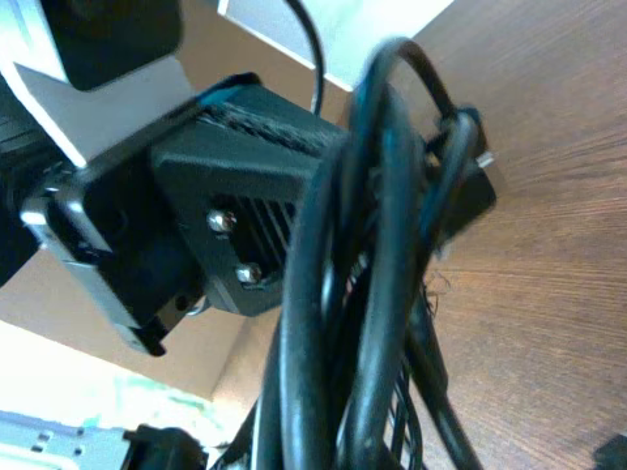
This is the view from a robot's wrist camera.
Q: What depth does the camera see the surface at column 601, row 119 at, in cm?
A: 29.1 cm.
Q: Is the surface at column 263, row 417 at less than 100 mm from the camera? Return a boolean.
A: True
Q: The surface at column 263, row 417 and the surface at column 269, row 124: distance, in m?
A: 0.086 m.
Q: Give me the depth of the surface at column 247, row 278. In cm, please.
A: 13.1 cm.
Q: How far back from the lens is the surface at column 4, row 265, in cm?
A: 18.9 cm.
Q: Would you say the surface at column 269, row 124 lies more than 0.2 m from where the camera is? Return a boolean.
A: False
